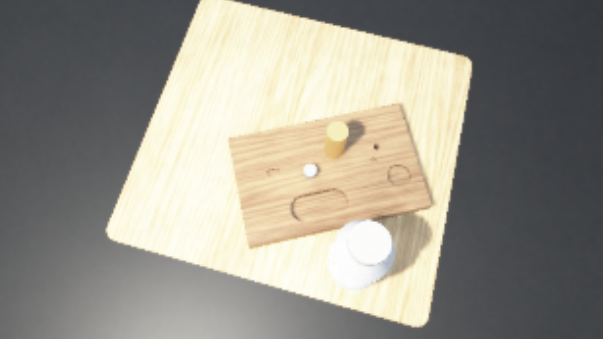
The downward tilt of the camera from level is 72°.
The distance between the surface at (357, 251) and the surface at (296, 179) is 12.5cm.
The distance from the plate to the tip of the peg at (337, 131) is 4.5cm.
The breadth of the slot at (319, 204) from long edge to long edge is 2.4cm.
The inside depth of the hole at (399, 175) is 0.5cm.
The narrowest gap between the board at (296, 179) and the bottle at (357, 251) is 0.9cm.
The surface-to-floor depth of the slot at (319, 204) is 0.8cm.
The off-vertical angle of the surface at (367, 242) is 90°.
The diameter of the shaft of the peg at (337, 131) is 1.8cm.
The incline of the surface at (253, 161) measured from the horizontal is 0°.
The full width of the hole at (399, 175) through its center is 2.1cm.
